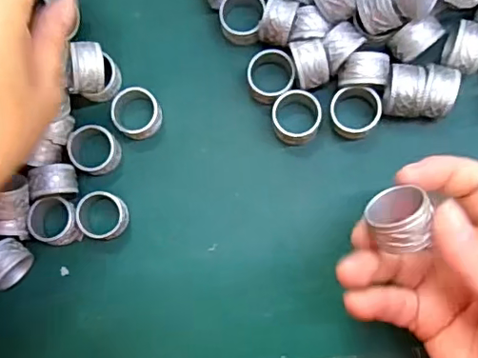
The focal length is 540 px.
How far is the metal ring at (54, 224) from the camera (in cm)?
31.6
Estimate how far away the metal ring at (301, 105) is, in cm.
30.8
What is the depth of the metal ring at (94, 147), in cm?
31.9
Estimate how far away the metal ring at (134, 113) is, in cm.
31.8
